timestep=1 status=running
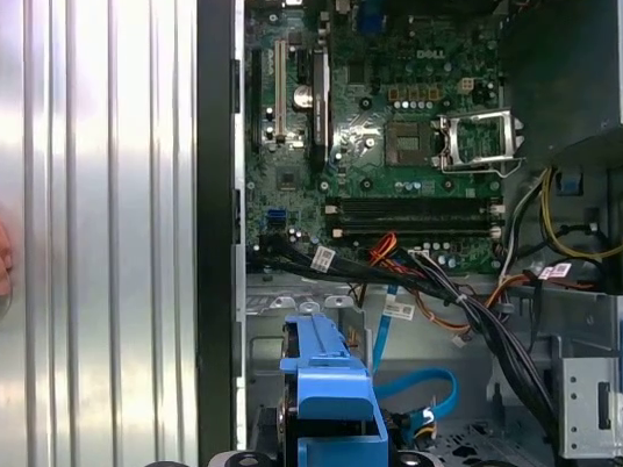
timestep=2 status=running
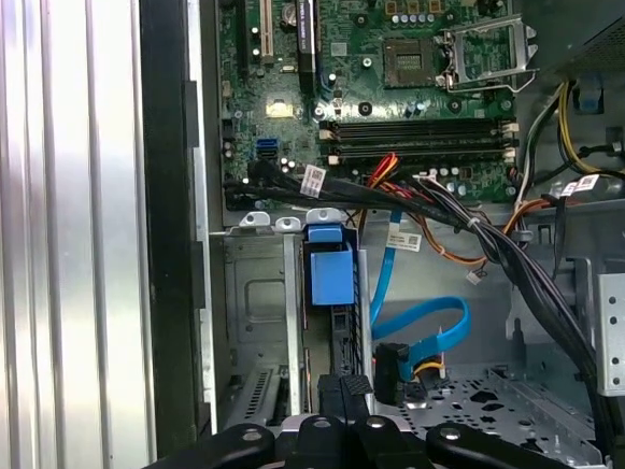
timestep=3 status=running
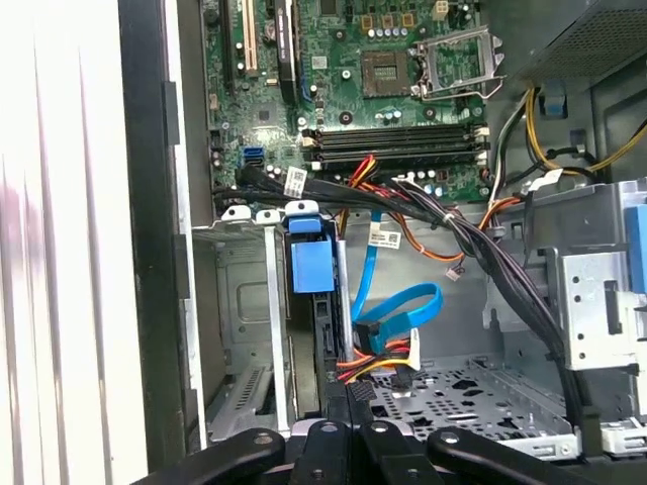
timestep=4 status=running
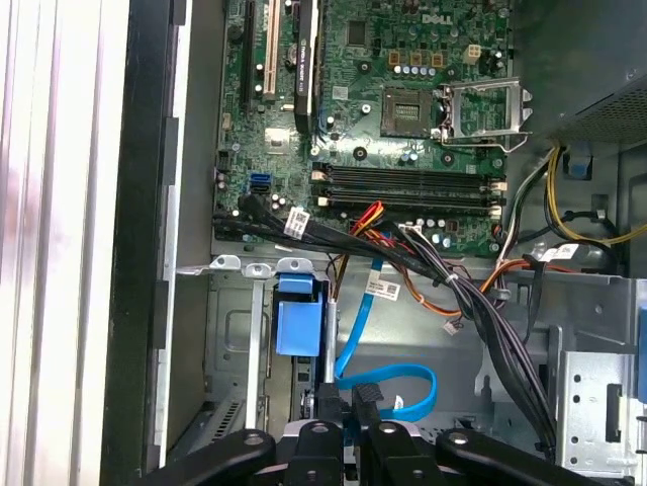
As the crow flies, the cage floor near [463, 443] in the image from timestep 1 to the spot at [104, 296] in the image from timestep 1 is 35.2 cm.
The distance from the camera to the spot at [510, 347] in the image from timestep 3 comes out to 34.7 cm.
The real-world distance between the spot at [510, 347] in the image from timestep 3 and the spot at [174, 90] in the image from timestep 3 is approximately 32.6 cm.
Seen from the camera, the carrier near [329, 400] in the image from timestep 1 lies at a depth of 11.0 cm.
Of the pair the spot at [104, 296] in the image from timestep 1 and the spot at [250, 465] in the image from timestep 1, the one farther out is the spot at [104, 296] in the image from timestep 1.
